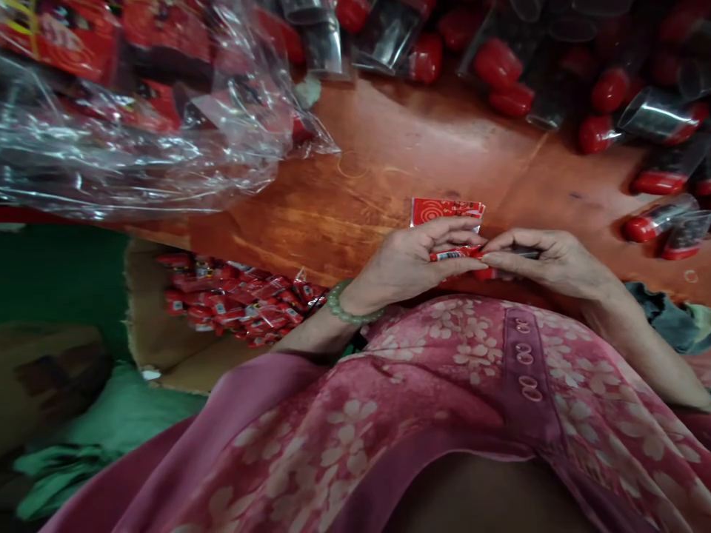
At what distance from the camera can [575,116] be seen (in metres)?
0.157

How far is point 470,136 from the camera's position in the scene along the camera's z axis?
203 millimetres

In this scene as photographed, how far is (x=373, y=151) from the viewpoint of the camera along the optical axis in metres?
0.239

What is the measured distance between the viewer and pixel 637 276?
18.9cm

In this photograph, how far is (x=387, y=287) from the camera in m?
0.186

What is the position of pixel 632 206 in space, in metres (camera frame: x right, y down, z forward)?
(0.285, -0.087, 0.171)

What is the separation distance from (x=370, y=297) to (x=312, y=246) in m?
0.135

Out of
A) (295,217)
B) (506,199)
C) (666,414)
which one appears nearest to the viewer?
(666,414)

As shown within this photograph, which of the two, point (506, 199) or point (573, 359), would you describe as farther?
point (506, 199)

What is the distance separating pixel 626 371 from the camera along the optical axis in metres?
0.136

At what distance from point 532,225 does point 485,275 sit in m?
0.099

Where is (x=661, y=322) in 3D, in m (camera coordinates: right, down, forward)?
(0.344, 0.087, 0.173)

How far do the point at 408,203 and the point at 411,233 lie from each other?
8.6cm

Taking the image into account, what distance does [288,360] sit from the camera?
0.762ft

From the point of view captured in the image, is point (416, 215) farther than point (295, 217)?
No

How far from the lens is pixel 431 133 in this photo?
21.4 cm

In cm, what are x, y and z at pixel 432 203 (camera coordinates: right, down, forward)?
(7.5, -8.5, 23.1)

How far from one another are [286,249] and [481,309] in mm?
232

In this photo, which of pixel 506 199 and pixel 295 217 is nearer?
pixel 506 199

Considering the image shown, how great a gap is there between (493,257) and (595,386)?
146mm

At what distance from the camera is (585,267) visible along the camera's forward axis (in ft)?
0.453

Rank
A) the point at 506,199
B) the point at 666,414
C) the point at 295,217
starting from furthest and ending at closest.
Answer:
1. the point at 295,217
2. the point at 506,199
3. the point at 666,414

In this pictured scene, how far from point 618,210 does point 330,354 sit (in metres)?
0.372
